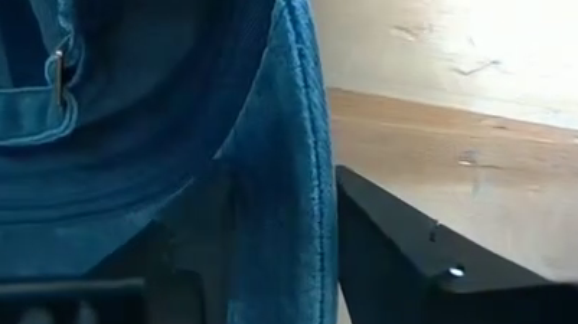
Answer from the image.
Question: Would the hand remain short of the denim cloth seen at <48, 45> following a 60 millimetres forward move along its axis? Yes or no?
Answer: no

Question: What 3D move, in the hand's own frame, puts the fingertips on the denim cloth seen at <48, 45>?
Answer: 6.6 centimetres to the left, 2.5 centimetres up and 3.3 centimetres forward

